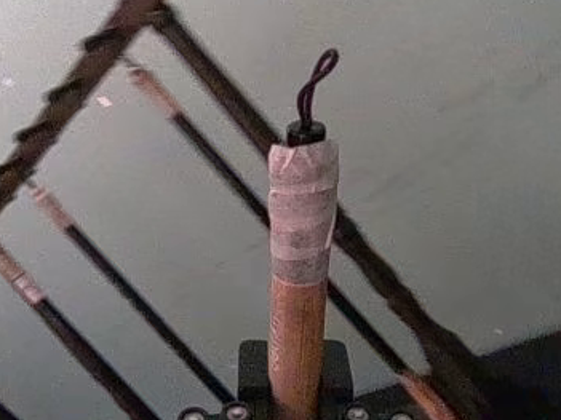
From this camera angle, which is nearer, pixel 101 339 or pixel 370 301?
pixel 370 301

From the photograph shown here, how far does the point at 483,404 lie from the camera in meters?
0.28

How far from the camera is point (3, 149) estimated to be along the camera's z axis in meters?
0.64

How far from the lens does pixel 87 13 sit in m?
0.49

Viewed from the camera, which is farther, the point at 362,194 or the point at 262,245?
the point at 262,245

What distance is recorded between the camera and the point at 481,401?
0.28m

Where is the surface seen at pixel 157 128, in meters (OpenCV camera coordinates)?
(-0.105, -0.070, 0.533)

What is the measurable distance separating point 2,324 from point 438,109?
70.0 cm

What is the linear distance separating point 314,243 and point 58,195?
0.57 meters

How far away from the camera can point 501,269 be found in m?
0.46

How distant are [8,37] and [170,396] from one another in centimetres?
45.6

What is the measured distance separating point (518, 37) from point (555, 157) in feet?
0.27

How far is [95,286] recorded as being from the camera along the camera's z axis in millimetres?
711

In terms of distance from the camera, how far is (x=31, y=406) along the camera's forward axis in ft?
3.20

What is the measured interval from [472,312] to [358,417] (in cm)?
38.5

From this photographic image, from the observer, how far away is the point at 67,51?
1.723 feet

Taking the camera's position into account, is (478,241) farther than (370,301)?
No

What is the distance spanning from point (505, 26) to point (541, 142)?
3.13 inches

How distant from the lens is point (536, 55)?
0.37 metres

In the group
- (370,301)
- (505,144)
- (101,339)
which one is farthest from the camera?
(101,339)

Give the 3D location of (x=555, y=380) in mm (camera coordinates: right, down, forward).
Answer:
(182, 113, 431)

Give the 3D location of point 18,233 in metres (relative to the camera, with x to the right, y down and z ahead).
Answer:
(-0.302, 0.027, 0.719)

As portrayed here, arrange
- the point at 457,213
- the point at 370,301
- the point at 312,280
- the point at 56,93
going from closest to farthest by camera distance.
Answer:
1. the point at 312,280
2. the point at 56,93
3. the point at 457,213
4. the point at 370,301
